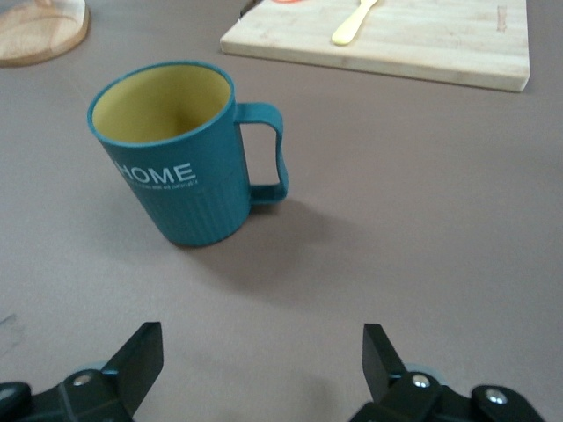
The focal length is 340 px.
- How far do the arm's fingertips sit from the cutting board at pixel (454, 41)?
- It's 370 mm.
- Are my finger tips less than 390 mm off from the teal cup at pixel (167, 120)? (yes/no)
- Yes
